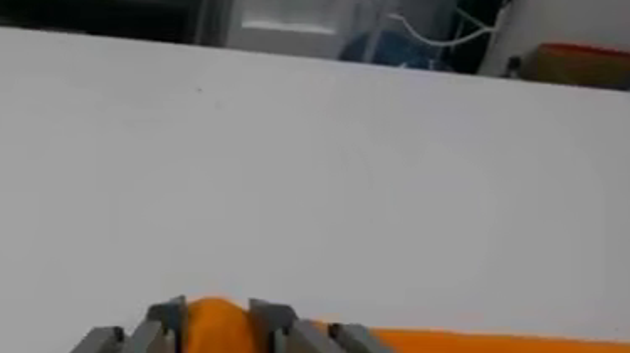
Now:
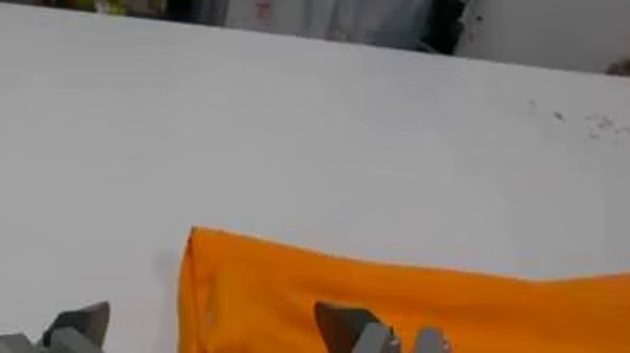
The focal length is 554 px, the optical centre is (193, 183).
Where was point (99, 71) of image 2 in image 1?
[61, 173]
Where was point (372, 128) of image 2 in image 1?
[547, 285]
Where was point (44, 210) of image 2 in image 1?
out of view
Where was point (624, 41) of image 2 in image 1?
out of view
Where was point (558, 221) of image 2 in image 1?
out of view
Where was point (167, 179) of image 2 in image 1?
out of view
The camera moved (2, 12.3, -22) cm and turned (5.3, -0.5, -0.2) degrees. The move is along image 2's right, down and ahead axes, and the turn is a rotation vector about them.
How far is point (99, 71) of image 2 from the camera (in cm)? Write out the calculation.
Same point in image 1: (61, 173)
Lens distortion: small
Without the rotation = (61, 173) rotated by (-5.3, 0.5, 0.2) degrees = (66, 224)
Disparity in y = 224 − 71 = 153 px
Pixels from centre = 224 − 183 = 41 px
Depth = (focal length × move down − pixels from centre × move ahead) / disparity = (554 × 12.3 − 41 × (-22)) / 153 = (6814.2 − (-902)) / 153 = 7716.2 / 153 = 50.4 cm
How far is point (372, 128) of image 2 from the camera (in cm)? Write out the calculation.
Same point in image 1: (547, 285)
Lens distortion: small
Without the rotation = (547, 285) rotated by (-5.3, 0.5, 0.2) degrees = (561, 341)
Disparity in y = 341 − 128 = 213 px
Pixels from centre = 341 − 183 = 158 px
Depth = (focal length × move down − pixels from centre × move ahead) / disparity = (554 × 12.3 − 158 × (-22)) / 213 = (6814.2 − (-3476)) / 213 = 10290.2 / 213 = 48.3 cm
